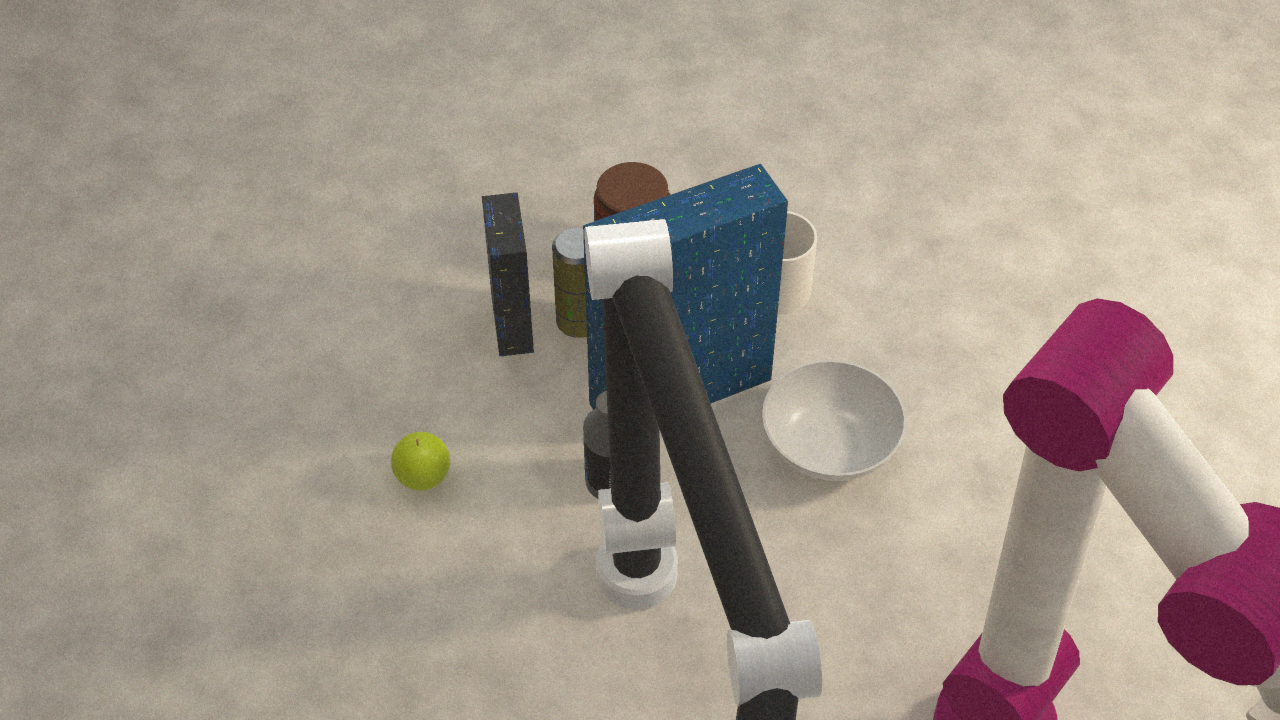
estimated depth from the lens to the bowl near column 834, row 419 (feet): 6.4
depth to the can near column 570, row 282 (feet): 6.4
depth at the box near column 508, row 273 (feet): 6.3
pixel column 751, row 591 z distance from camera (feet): 4.8
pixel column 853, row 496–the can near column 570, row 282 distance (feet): 1.3
